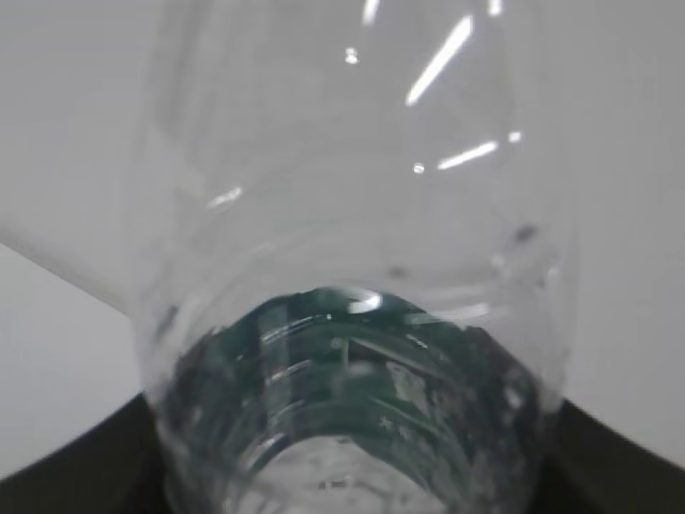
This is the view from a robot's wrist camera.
Is point (76, 91) farther from the camera than point (602, 39), or is it the other way around?
Point (76, 91)
Along the viewing direction, how far away is point (48, 104)?
45.6 cm
Less than 19 cm between the lens and point (36, 25)? (yes/no)
No
Give me the direct distance from point (76, 91) to point (644, 105).
44.1 cm
What is the distance between the camera and point (617, 488)?
6.2 cm
Camera-to-point (663, 344) range?
41.2 cm
